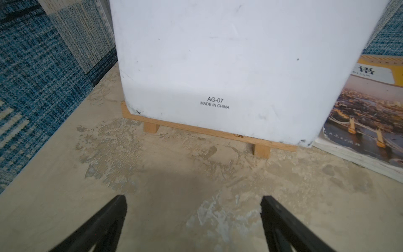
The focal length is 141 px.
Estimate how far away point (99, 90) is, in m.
0.27
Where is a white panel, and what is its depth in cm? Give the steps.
Location: (229, 54)
Endpoints: (120, 74), (349, 74)
Size in the image = 349 - 120 = 229 px
Actual size ≈ 17.5 cm
Depth = focal length × actual size / size in the image = 141 × 17.5 / 229 = 10.8 cm
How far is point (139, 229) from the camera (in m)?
0.14
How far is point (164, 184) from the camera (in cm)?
16.3
